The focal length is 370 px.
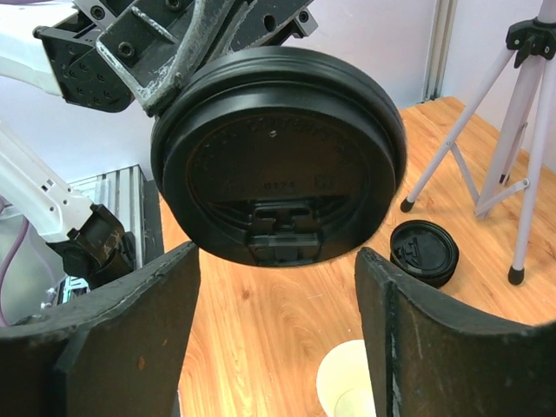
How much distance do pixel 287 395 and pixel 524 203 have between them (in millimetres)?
383

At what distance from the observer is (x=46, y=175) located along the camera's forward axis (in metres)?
0.466

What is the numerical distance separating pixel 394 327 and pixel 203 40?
11.1 cm

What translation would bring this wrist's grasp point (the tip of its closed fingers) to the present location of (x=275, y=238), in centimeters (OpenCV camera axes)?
(0.0, -0.6, -1.1)

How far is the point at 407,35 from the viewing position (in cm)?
80.9

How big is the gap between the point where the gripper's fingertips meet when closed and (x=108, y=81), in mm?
210

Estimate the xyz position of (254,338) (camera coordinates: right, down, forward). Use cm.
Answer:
(-3.1, 18.0, 51.8)

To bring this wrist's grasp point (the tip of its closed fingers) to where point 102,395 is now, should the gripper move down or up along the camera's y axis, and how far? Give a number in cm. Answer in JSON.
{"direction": "down", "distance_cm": 2.0}

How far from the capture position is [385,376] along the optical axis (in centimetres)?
9.9

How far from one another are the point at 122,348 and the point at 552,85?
480 millimetres

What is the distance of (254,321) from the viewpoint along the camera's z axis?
21.06 inches

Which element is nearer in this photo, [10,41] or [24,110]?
[10,41]

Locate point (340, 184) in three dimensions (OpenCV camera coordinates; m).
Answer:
(0.021, -0.008, 0.124)

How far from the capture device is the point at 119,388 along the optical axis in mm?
83

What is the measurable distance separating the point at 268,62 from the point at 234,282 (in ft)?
1.684

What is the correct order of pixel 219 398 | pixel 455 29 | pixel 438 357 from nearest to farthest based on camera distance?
pixel 438 357
pixel 219 398
pixel 455 29

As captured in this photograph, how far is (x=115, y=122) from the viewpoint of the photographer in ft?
2.517

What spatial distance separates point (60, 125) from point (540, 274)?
0.872 metres

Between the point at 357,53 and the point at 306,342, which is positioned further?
the point at 357,53

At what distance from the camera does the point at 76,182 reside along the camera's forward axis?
32.47 inches

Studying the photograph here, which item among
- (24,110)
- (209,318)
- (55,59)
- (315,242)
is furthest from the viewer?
(24,110)

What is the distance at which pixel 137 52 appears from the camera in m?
0.164

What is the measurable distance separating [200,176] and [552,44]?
427mm

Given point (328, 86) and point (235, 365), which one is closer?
point (328, 86)

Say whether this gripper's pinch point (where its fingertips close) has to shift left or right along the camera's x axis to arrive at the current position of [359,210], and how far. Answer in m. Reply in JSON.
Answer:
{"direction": "right", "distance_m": 0.029}

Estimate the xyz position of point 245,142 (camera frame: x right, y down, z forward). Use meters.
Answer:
(-0.010, -0.020, 0.113)

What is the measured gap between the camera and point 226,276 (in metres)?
0.598
